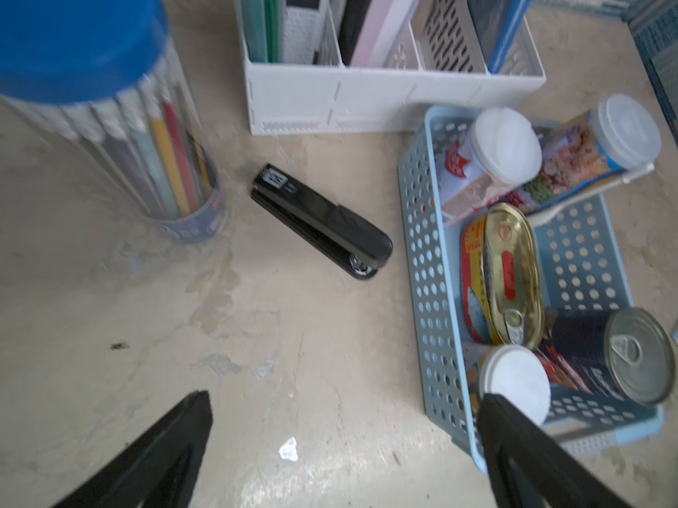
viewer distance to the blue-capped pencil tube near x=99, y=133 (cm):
11.2
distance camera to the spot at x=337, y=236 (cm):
25.6
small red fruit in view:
NO
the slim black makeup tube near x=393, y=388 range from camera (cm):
no slim black makeup tube in this image
